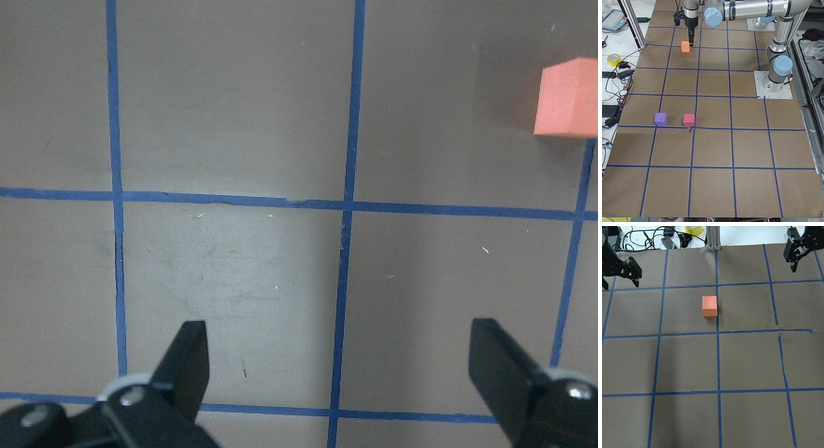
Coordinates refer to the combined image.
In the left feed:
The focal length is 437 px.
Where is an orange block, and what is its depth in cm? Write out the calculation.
Location: (569, 98)
Opposite edges: (565, 136), (570, 60)
Apparent size = √((570 − 565)² + (136 − 60)²) = 76 px
Real size ≈ 6.8 cm
Depth = focal length × real size / apparent size = 437 × 6.8 / 76 = 39.1 cm
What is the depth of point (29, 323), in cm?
48.2
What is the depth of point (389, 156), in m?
0.444
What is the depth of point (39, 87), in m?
0.436
